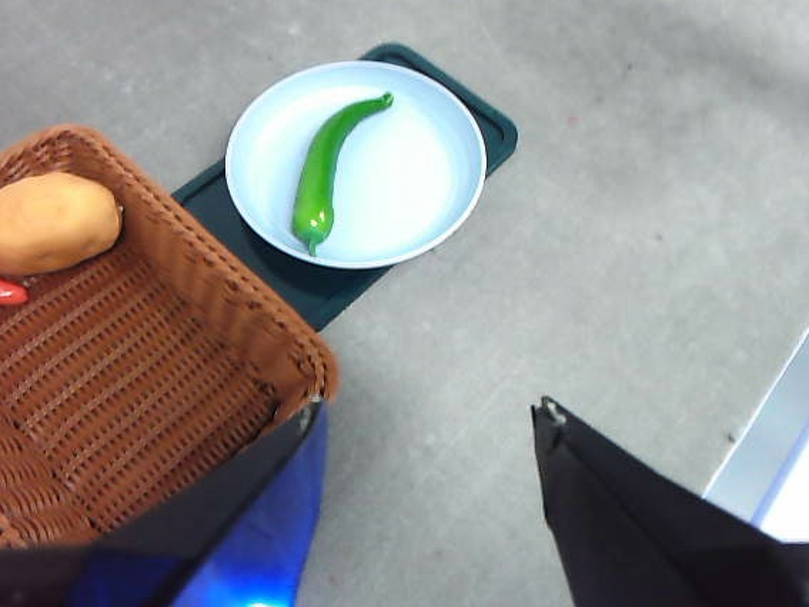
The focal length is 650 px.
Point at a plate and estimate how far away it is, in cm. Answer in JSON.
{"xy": [411, 166], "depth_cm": 53.3}
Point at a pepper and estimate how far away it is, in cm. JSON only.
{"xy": [313, 213], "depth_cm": 47.7}
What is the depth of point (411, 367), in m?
0.455
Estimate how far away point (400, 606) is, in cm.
38.9
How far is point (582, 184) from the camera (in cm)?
53.7
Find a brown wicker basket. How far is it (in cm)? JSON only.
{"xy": [147, 359], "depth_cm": 43.6}
